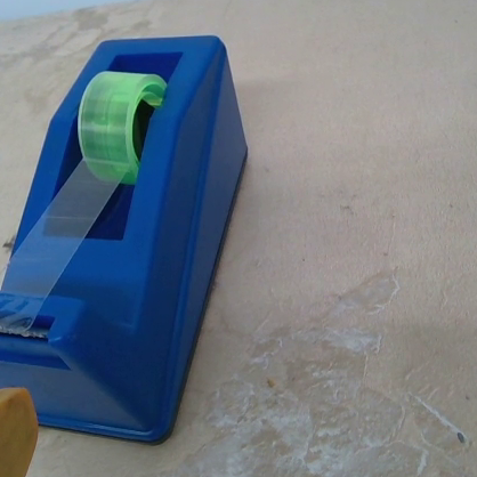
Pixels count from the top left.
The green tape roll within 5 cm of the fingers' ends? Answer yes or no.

no

